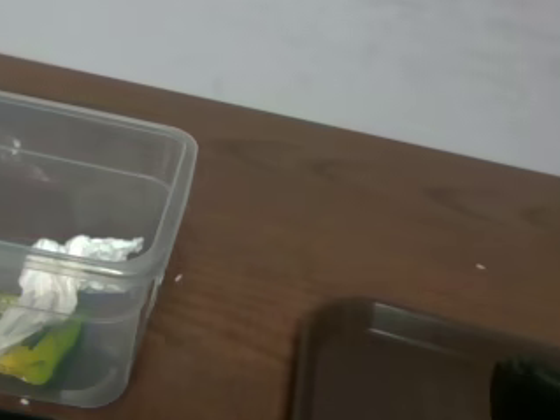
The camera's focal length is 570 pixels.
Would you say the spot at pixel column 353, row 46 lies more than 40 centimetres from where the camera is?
Yes.
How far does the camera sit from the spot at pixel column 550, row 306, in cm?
Roughly 44.1 centimetres.
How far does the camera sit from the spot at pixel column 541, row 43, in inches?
Roughly 22.9 inches.
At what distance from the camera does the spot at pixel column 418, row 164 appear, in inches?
Roughly 23.5 inches.
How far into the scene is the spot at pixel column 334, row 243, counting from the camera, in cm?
Roughly 44.4 centimetres.
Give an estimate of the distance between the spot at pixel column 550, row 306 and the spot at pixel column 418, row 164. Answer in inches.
Roughly 8.0 inches.
